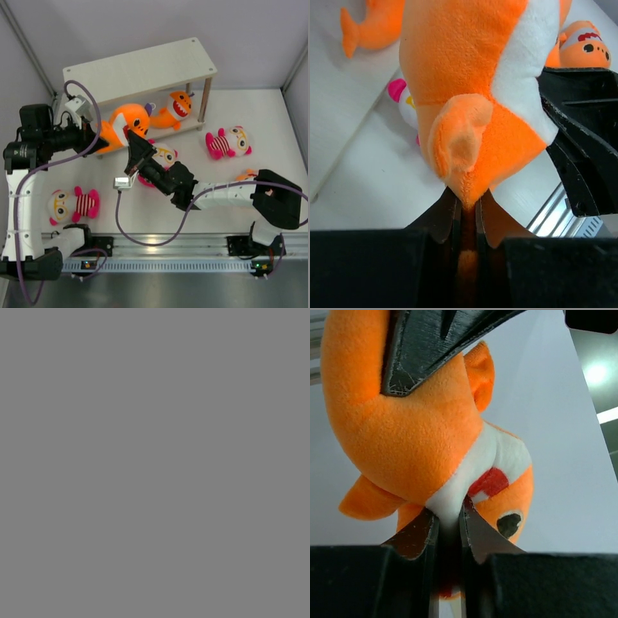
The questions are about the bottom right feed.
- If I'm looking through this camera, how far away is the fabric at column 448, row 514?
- 0.11 meters
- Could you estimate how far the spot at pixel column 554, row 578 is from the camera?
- 0.03 meters
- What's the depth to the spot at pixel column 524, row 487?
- 0.14 meters
